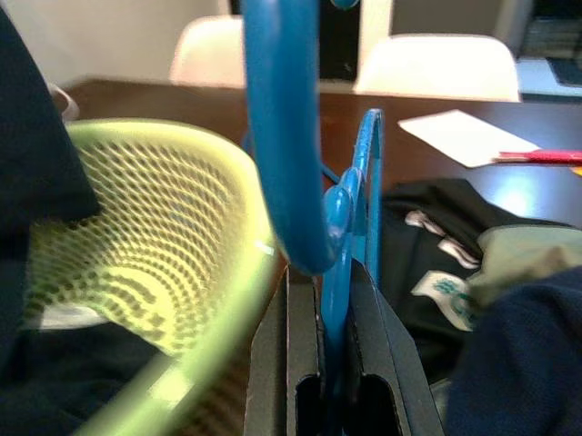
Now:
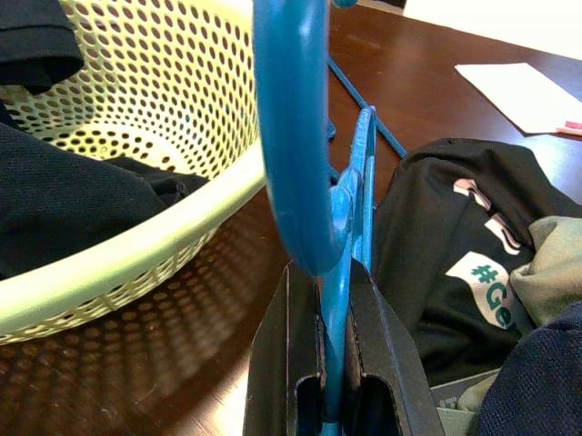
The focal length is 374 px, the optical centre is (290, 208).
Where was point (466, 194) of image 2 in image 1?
[419, 226]
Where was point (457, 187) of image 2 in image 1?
[410, 221]
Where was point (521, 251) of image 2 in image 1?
[477, 264]
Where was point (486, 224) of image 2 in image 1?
[441, 247]
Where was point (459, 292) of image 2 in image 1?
[426, 307]
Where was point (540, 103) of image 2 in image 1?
[475, 140]
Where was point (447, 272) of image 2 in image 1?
[412, 291]
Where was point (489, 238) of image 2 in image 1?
[445, 257]
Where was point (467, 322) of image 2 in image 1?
[439, 331]
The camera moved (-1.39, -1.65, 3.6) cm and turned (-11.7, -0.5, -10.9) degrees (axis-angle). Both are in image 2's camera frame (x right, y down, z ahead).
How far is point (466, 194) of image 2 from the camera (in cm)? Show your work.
Match in image 1: (419, 226)
Lens distortion: small
Without the rotation = (419, 226) rotated by (11.7, 0.5, 10.9) degrees = (425, 174)
Parallax in x = 425 - 466 = -41 px
Pixels from centre = 425 - 290 = 135 px
Depth = (focal length * move right - pixels from centre * move ahead) / parallax = (374 * (-1.39) - 135 * 3.6) / (-41) = (-519.86 - 486) / (-41) = -1005.86 / (-41) = 24.5 cm
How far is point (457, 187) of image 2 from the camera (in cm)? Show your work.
Match in image 1: (410, 221)
Lens distortion: small
Without the rotation = (410, 221) rotated by (11.7, 0.5, 10.9) degrees = (417, 168)
Parallax in x = 417 - 457 = -40 px
Pixels from centre = 417 - 290 = 127 px
Depth = (focal length * move right - pixels from centre * move ahead) / parallax = (374 * (-1.39) - 127 * 3.6) / (-40) = (-519.86 - 457.2) / (-40) = -977.06 / (-40) = 24.4 cm
